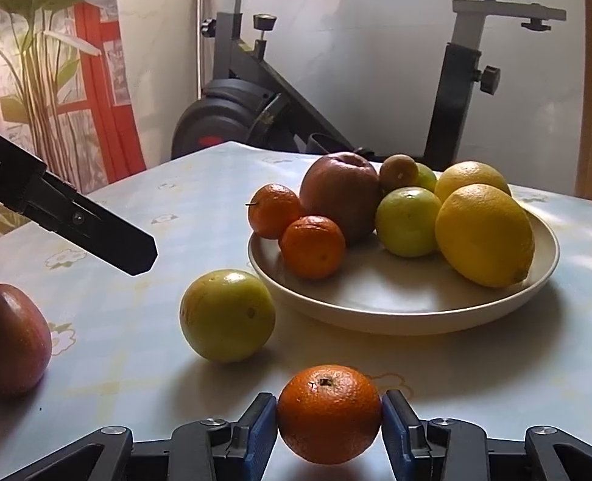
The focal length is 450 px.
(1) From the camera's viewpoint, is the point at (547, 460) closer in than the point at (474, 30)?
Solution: Yes
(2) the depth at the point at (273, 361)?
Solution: The z-distance from the camera to the point at (273, 361) is 0.220 m.
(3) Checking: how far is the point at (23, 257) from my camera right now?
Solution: The point at (23, 257) has a depth from the camera of 0.397 m.
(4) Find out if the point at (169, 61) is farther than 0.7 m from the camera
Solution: Yes
